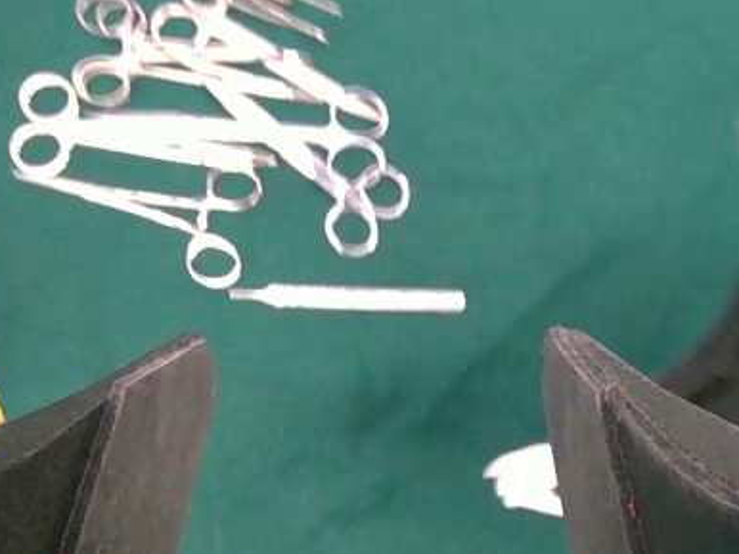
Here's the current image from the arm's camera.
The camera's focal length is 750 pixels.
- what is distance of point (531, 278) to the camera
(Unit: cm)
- 41.6 cm
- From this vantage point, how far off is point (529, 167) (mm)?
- 423 mm
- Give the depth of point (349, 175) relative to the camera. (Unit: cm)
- 41.2 cm
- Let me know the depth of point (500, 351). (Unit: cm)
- 41.0 cm
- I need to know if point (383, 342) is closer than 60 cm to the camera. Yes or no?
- yes
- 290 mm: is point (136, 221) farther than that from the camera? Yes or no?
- yes
